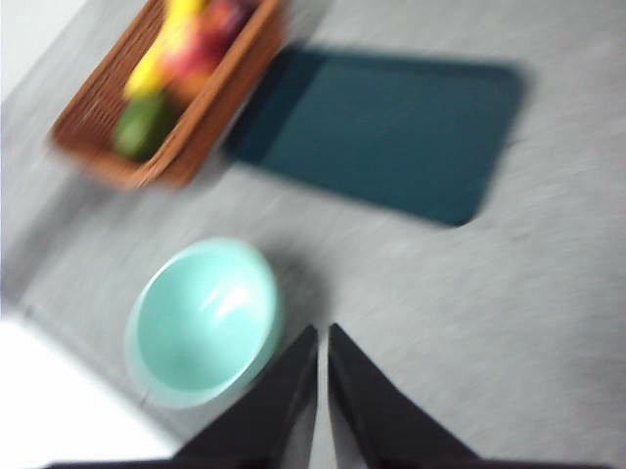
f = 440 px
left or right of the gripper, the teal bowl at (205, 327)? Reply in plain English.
The side of the gripper that the teal bowl at (205, 327) is on is the left.
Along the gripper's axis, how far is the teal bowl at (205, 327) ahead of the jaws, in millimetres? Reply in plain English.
Along the gripper's pointing direction, the teal bowl at (205, 327) lies ahead of the fingertips by 221 mm.
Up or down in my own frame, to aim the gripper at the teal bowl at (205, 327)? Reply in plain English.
In the tool frame, the vertical direction toward the teal bowl at (205, 327) is down.
